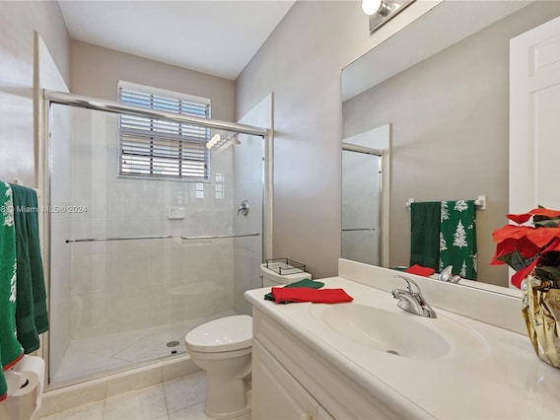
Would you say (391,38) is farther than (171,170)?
No

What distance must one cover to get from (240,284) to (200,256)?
438mm

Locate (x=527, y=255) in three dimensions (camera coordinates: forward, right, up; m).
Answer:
(0.59, 0.55, -0.10)

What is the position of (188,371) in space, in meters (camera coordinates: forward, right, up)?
(1.83, -0.64, -1.12)

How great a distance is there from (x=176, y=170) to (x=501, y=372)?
230 centimetres

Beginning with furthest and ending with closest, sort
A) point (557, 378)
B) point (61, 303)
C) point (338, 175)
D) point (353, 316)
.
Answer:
point (61, 303)
point (338, 175)
point (353, 316)
point (557, 378)

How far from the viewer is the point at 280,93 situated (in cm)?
205

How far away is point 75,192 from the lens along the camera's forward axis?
78.2 inches

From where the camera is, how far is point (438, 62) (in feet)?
3.33

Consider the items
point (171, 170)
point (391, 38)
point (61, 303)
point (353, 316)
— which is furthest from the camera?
point (171, 170)

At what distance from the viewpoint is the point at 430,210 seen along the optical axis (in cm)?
105

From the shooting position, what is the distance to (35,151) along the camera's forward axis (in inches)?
56.9

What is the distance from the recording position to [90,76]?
232 cm

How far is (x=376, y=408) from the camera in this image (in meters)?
0.54

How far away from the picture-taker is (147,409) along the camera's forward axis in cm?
150

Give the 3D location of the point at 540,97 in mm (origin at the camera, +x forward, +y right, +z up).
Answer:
(752, 733, 318)

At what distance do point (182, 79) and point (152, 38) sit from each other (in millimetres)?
488

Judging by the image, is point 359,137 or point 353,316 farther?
point 359,137

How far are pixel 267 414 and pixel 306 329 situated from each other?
1.45ft

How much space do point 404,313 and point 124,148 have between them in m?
2.34

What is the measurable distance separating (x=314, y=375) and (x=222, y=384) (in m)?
0.99

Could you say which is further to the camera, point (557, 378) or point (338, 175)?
point (338, 175)

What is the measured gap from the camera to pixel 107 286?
7.23ft
